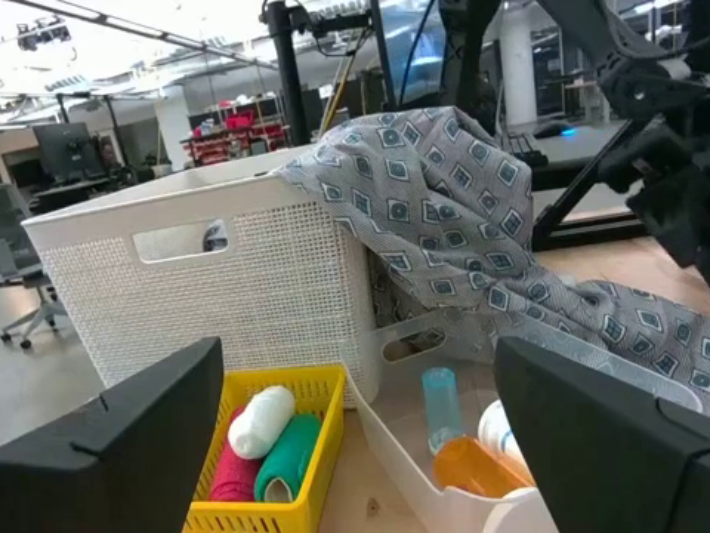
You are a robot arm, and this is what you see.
distance camera the red tube at (228, 477)
I need it in metres. -> around 0.31 m
Report the depth value at the white tube at (258, 419). I need it in metres. -> around 0.33 m
What is the distance between the spot at (694, 314) and the green tube at (287, 459), measured point to point, in metres? -> around 0.33 m
How much more distant than the spot at (583, 323) is the spot at (201, 131), in metres? -> around 4.50 m
Is the green tube at (287, 459) located more distant from the camera compared to the spot at (191, 292)? Write 1 for yes and 0 for no. -> 0
Distance of the spot at (432, 433) from the lens, in metres? -> around 0.34 m
What's the camera's distance to the spot at (481, 354), in metres? -> around 0.44 m
